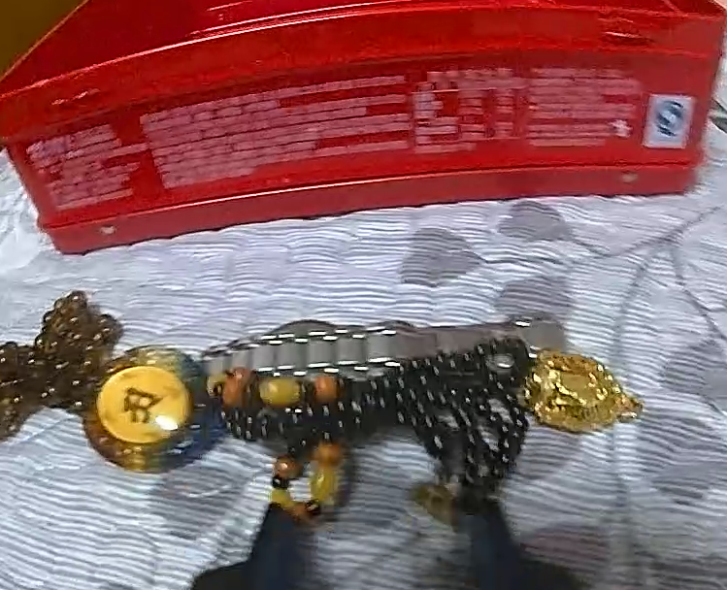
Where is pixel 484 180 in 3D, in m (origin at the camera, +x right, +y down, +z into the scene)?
(0.039, -0.038, 0.188)

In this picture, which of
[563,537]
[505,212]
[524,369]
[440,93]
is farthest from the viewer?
[505,212]

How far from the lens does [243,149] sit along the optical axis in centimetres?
17.8

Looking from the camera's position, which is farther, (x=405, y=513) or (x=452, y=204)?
(x=452, y=204)

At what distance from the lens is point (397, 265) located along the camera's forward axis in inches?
6.97

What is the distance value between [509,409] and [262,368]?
61 mm

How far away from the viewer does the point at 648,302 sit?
0.513ft

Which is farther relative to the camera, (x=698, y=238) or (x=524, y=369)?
(x=698, y=238)

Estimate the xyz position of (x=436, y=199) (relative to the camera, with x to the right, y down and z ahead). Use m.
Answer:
(0.023, -0.031, 0.193)

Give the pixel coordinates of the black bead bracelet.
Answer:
[381, 399]

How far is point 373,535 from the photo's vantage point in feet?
0.392

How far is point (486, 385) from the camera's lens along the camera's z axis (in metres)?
0.131

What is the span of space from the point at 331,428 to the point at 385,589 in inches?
1.47

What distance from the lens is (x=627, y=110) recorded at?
0.550 ft

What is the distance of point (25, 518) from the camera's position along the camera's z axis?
130 mm

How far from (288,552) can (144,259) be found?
0.129 metres

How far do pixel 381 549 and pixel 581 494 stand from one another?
0.046 m

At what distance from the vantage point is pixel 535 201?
7.49 inches
